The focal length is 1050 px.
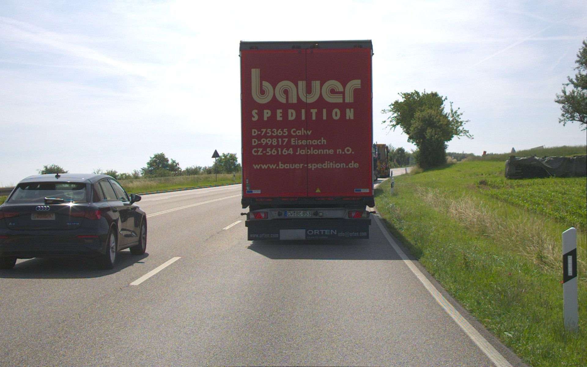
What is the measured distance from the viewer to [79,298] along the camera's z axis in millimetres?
12209

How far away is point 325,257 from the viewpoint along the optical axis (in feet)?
58.0

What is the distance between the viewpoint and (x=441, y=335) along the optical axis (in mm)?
9543

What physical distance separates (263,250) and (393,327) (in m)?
9.42

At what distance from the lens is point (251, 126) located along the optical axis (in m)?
19.8

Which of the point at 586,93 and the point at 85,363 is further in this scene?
the point at 586,93

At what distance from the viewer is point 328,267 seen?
15.9 m

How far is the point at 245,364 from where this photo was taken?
8.18 metres

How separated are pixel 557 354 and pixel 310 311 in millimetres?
3532

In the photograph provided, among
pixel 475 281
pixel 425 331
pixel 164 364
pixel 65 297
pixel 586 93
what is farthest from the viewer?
pixel 586 93

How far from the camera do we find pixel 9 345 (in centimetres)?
904

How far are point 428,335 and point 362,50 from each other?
10865 mm

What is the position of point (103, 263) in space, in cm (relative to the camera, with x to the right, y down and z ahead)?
(-258, 114, 1441)

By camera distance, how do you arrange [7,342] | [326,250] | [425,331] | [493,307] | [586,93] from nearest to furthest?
[7,342], [425,331], [493,307], [326,250], [586,93]

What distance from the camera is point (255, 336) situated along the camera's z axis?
9466mm

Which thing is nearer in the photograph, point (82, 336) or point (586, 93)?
point (82, 336)

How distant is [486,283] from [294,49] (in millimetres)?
7822

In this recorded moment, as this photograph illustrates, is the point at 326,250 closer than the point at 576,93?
Yes

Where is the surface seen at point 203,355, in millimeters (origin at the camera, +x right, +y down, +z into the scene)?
(-709, 1408, 8448)

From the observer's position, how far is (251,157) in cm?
1978

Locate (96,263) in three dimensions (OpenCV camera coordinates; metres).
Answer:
(-2.69, 1.14, 14.43)

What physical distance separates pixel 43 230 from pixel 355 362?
708 cm

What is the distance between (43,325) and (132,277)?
14.4 feet
